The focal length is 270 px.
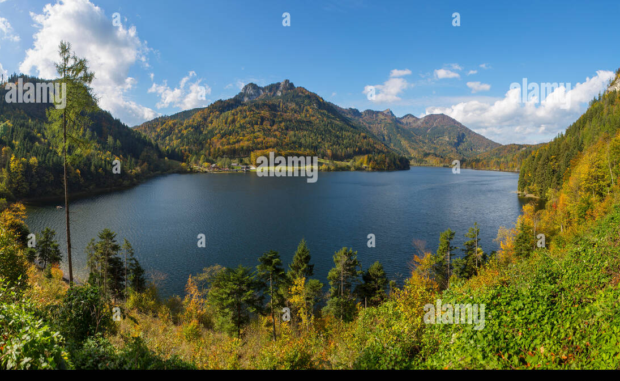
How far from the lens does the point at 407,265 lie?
38.3 meters

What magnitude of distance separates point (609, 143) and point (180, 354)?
5512cm

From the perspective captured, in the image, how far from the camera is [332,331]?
2171 cm

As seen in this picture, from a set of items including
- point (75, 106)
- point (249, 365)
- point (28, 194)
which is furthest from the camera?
point (28, 194)

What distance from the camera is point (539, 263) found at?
1501 centimetres

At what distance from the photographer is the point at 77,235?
147 feet

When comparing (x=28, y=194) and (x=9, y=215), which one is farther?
(x=28, y=194)

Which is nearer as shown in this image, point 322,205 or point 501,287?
point 501,287

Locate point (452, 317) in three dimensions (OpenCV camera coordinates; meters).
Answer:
(4.25, 3.87, 8.67)

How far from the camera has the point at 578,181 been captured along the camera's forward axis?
43.8m

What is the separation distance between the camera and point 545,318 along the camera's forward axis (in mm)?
7431

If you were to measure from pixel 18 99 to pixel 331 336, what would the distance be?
29747mm

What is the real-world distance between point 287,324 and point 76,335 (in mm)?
18476

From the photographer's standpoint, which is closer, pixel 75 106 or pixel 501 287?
pixel 501 287

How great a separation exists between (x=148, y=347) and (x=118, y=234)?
4810 cm

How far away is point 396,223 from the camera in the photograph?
193ft

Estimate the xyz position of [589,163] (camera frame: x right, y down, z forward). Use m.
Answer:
(38.24, -3.71, 41.65)

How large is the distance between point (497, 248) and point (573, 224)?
36.5ft

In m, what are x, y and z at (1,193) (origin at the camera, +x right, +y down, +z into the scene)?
(-79.77, 0.73, 63.55)

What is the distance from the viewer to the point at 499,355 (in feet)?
22.6

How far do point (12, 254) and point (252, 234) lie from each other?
37.3 m

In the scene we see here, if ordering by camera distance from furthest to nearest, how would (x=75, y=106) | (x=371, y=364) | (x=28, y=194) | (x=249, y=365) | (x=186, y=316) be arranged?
(x=28, y=194)
(x=186, y=316)
(x=75, y=106)
(x=249, y=365)
(x=371, y=364)

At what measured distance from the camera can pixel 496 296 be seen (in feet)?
28.6
